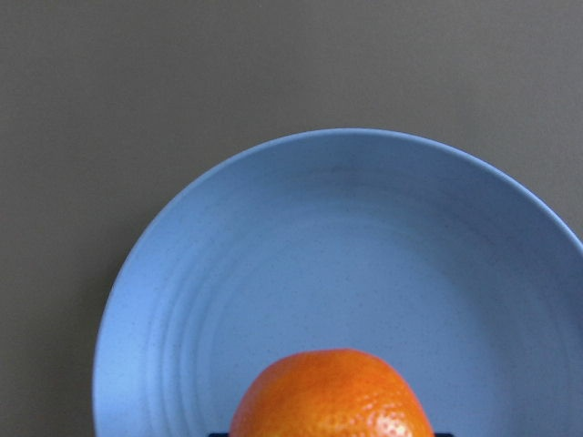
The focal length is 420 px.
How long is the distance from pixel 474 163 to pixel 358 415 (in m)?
0.110

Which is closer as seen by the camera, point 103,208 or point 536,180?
point 536,180

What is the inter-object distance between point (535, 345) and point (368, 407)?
0.105 m

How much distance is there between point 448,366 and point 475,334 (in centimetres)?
1.9

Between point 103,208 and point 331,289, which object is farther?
point 103,208

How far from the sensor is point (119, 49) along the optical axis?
231 mm

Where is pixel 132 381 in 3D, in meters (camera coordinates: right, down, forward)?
(-0.073, 0.075, 0.192)

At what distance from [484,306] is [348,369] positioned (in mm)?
94

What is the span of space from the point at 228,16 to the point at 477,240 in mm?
168

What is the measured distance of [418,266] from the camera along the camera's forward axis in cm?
19.4

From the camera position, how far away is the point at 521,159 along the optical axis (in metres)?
0.194

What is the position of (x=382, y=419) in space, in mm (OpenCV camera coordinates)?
(24, 54, 112)

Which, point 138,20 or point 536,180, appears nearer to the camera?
point 536,180

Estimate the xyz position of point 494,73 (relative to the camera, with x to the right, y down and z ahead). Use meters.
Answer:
(0.095, -0.068, 0.199)

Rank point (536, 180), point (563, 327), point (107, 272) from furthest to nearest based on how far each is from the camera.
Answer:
1. point (107, 272)
2. point (536, 180)
3. point (563, 327)

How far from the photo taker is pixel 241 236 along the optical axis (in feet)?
0.660

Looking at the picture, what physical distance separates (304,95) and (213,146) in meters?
0.054

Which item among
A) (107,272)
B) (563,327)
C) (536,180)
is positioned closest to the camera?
(563,327)

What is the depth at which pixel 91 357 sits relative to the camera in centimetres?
22.2

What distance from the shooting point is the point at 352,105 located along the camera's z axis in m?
0.208

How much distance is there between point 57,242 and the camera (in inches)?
9.01

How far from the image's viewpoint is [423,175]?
181 millimetres

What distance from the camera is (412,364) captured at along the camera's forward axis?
0.627 ft
